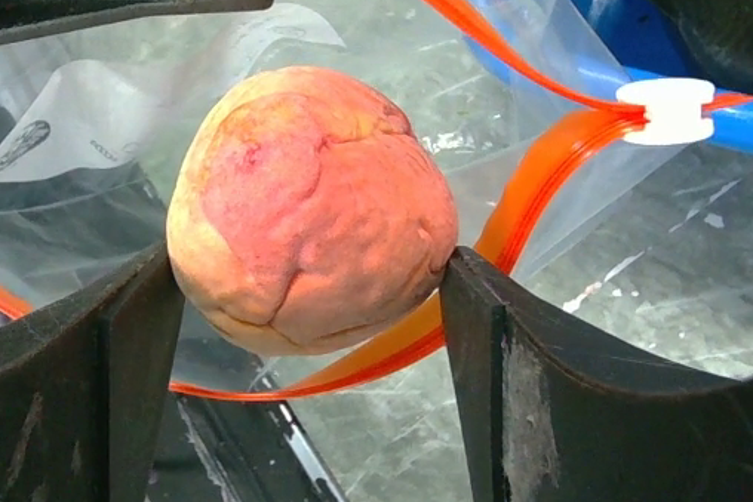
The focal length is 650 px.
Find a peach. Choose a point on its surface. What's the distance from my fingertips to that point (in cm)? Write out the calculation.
Where the fingertips would meet: pixel (312, 260), depth: about 14.9 cm
Peach: pixel (310, 233), depth: about 12.1 cm
Forward = object depth - fingertip depth = 12.1 - 14.9 = -2.8 cm
Right of the fingertips: about 0.1 cm
Down from the fingertips: about -0.9 cm
Distance = sqrt(forward^2 + right^2 + down^2) = sqrt((-2.8)^2 + 0.1^2 + (-0.9)^2) = 2.9 cm
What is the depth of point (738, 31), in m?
0.285
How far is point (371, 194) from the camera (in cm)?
12.5
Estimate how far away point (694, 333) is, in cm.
32.2
